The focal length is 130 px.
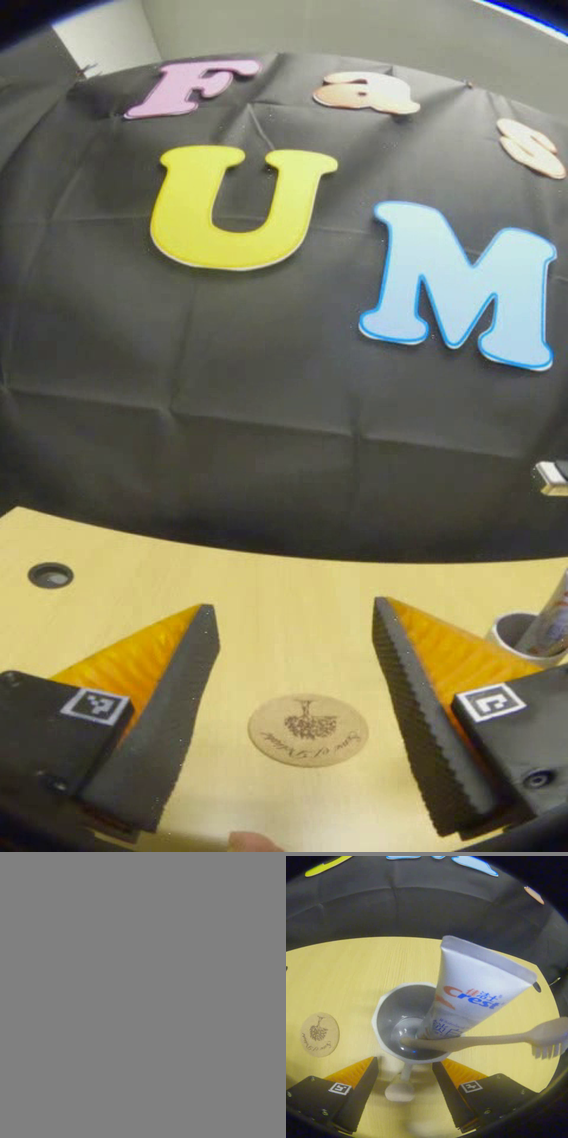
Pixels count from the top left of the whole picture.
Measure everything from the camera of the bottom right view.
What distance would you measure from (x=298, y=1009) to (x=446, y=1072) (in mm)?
297

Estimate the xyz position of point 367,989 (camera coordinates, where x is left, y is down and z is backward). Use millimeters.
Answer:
(110, -17, -217)

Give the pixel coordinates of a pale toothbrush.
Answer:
[491, 1038]

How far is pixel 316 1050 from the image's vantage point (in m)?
0.129

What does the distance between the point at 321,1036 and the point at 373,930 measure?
0.456m

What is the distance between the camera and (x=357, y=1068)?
0.095 m

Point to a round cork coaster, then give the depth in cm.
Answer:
(319,1034), 14.6 cm

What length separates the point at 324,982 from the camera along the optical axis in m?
0.208

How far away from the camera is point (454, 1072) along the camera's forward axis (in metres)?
0.100

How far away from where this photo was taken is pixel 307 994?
0.598 feet

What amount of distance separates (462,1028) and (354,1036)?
6.53 inches

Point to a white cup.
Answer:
[393,1028]

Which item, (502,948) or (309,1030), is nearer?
(309,1030)

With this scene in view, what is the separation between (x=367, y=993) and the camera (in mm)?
212

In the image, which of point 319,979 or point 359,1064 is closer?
point 359,1064

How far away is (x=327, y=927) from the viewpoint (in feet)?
1.092

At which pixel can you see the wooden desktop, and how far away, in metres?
[342, 969], 0.234 metres

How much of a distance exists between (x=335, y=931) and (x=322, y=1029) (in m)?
0.490

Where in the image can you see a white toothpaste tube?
(471, 989)

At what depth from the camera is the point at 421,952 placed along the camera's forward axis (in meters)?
0.302

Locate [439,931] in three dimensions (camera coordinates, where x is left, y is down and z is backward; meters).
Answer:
(-0.056, -0.275, -0.413)

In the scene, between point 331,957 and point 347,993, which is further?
point 331,957
